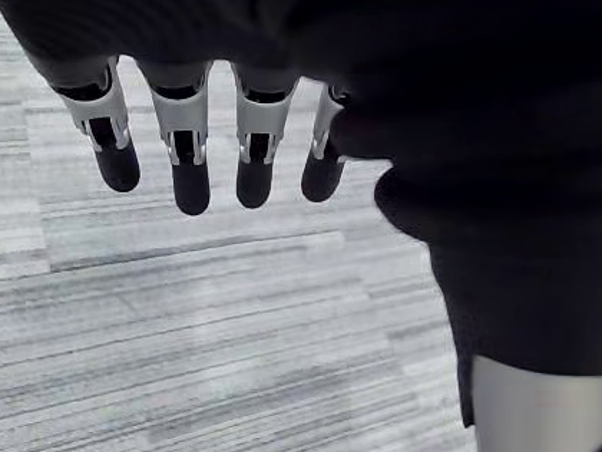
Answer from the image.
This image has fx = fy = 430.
the spot at pixel [146, 195] distance from lens - 26.5 inches.
shallower of the spot at pixel [211, 290] and the spot at pixel [599, 422] - The spot at pixel [599, 422].
range offset the spot at pixel [357, 349] behind the spot at pixel [98, 320] - 3.8 inches.
camera depth of the spot at pixel [168, 98] - 4.4 inches.
